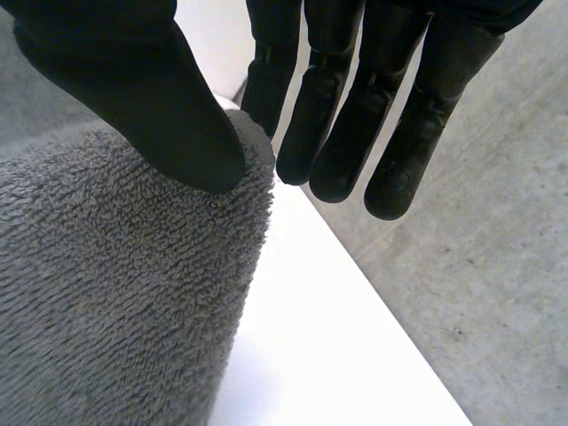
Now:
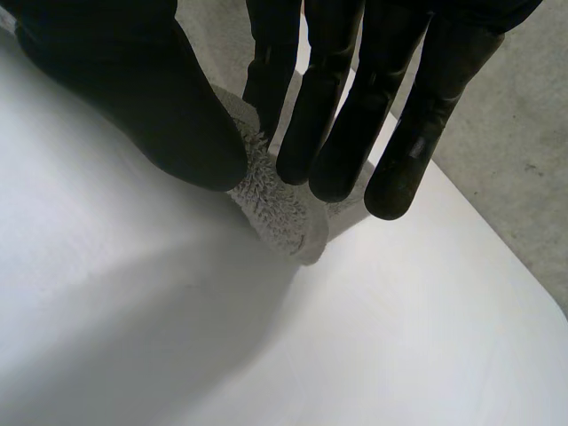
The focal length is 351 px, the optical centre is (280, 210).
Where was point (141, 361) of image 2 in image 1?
out of view
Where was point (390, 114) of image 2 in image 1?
[414, 346]
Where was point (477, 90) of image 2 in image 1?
[511, 347]
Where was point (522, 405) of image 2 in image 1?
out of view
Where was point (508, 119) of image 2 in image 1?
[553, 389]
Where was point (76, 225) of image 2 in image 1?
out of view
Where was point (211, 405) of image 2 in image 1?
out of view
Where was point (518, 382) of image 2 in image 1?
out of view
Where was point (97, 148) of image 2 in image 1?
out of view
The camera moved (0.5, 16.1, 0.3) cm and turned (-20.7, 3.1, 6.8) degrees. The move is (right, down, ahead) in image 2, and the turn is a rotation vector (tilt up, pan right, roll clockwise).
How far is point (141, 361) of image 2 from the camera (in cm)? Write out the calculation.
Same point in image 1: out of view, so can't triangulate
Depth by eye ~ 18.1 cm
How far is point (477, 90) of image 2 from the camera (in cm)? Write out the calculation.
Same point in image 1: (511, 347)
Lens distortion: small
Without the rotation = (511, 347) rotated by (20.7, -3.1, -6.8) degrees = (479, 188)
Parallax in y = 188 - 90 = 98 px
Pixels from centre = 188 - 210 = -22 px
Depth = (focal length * move down - pixels from centre * move ahead) / parallax = (351 * 16.1 - (-22) * 0.3) / 98 = (5651.1 - (-6.6)) / 98 = 5657.7 / 98 = 57.7 cm
